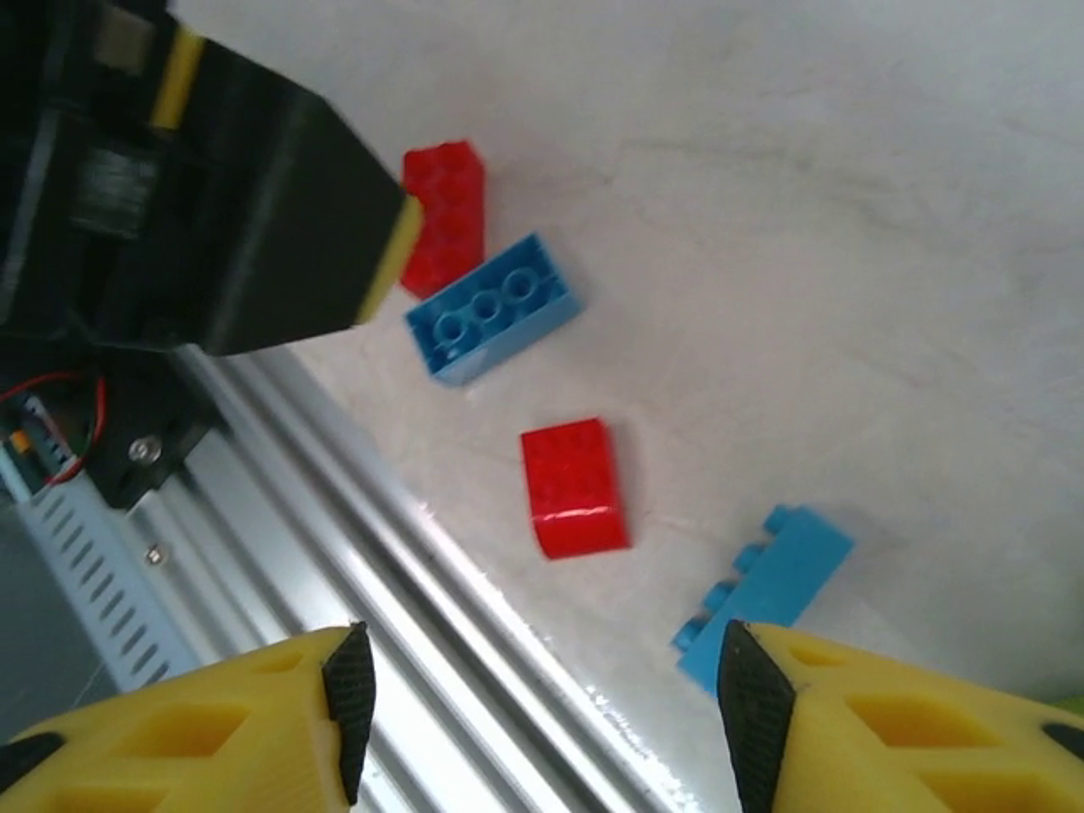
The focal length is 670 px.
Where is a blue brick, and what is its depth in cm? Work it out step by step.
Pixel: (766, 576)
Endpoints: (693, 678), (823, 518)
Apparent size = sqrt((823 - 693)^2 + (678 - 518)^2) = 206 px
Actual size ≈ 6.3 cm
Depth = focal length * actual size / apparent size = 670 * 6.3 / 206 = 20.5 cm
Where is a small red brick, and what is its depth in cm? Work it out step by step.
Pixel: (575, 488)
Endpoints: (561, 423), (586, 555)
Apparent size = sqrt((586 - 561)^2 + (555 - 423)^2) = 134 px
Actual size ≈ 4.9 cm
Depth = focal length * actual size / apparent size = 670 * 4.9 / 134 = 24.5 cm
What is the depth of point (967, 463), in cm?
21.8
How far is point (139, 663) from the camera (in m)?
0.301
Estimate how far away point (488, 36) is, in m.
0.314
